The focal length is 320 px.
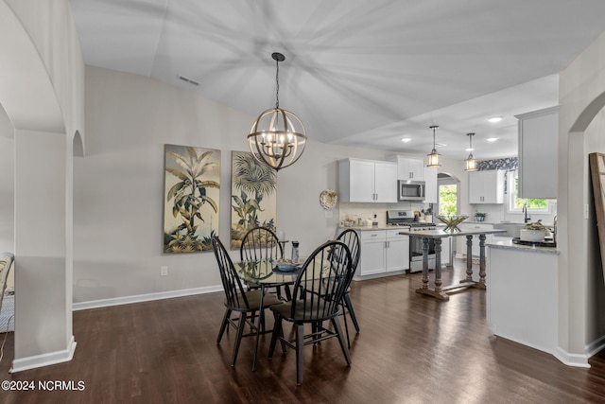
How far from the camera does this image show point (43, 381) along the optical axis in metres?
2.38

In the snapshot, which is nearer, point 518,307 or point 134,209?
point 518,307

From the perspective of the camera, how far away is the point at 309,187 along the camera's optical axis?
573cm

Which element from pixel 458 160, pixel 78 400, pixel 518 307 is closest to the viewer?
pixel 78 400

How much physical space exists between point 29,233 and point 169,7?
229cm

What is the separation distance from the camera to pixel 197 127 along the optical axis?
4.74 metres

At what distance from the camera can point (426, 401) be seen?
2109 millimetres

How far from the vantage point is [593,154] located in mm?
2758

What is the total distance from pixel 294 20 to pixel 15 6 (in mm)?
1948

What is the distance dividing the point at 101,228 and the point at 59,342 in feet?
5.74

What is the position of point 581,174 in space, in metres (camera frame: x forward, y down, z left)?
(2.69, -0.23, -2.34)

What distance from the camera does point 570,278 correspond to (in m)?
2.71

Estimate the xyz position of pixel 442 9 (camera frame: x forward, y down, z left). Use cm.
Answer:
(244, -146, -107)

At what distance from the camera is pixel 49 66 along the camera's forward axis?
2.18 meters

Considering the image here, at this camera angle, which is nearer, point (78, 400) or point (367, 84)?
point (78, 400)

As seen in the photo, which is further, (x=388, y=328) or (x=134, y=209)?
(x=134, y=209)

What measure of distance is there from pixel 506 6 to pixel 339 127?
296cm

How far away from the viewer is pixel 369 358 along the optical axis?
8.94 feet

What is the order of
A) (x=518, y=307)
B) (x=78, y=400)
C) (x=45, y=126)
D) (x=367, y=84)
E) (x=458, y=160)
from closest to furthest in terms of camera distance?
(x=78, y=400) → (x=45, y=126) → (x=518, y=307) → (x=367, y=84) → (x=458, y=160)

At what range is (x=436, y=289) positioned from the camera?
457 centimetres

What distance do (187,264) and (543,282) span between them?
4.23 metres

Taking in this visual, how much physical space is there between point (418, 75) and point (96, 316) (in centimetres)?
451

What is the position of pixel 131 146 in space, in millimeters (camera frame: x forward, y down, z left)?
(4316, -750, 2295)
